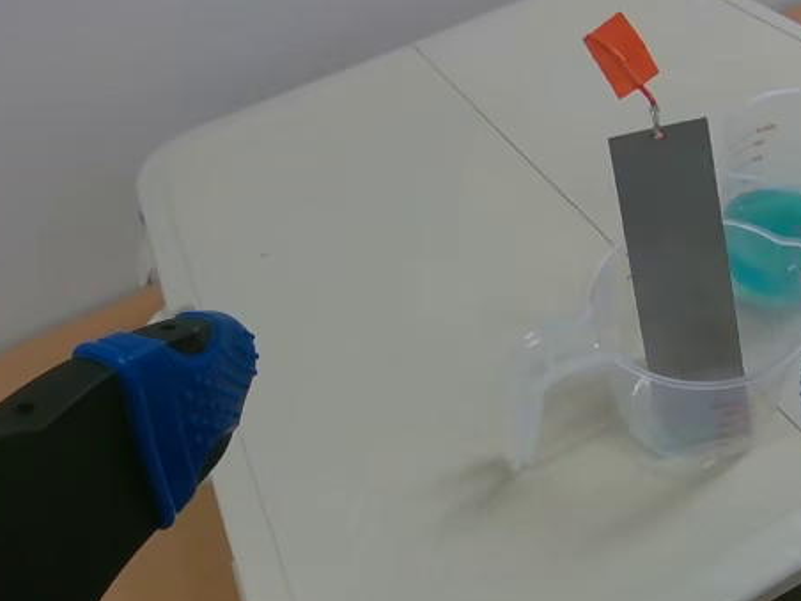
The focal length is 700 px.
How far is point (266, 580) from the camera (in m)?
0.322
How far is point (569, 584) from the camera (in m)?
0.306
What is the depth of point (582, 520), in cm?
32.5
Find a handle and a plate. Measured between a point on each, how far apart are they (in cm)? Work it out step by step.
Handle: pixel (621, 55), depth ≈ 30.2 cm
Plate: pixel (679, 272), depth ≈ 31.5 cm
Difference across the image ≈ 9.8 cm
Depth difference = 31.5 - 30.2 = 1.3 cm
Total distance = √(difference across the image² + depth difference²) = √(9.8² + 1.3²) = 9.9 cm
